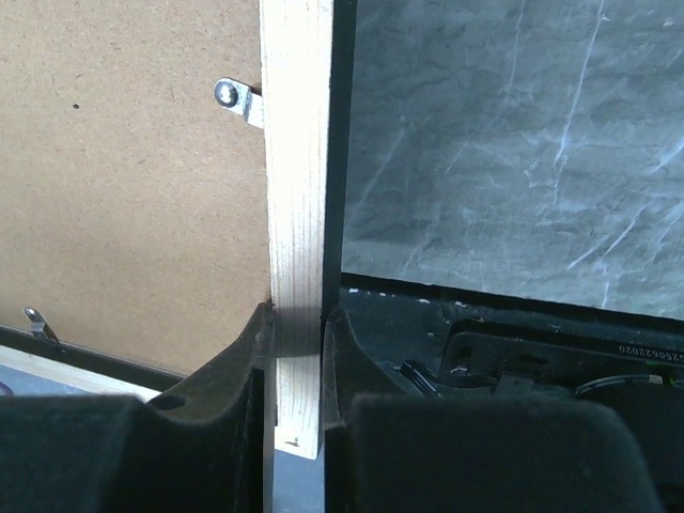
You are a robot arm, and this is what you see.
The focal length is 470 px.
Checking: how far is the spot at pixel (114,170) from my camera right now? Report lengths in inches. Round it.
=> 6 inches
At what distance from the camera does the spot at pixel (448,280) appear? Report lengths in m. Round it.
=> 0.24 meters
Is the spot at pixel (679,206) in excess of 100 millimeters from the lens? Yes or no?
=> Yes
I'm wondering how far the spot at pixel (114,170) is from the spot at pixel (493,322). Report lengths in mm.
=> 198 millimeters
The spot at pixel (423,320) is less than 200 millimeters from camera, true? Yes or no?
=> No
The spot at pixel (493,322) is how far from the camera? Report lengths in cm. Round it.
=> 25 centimeters
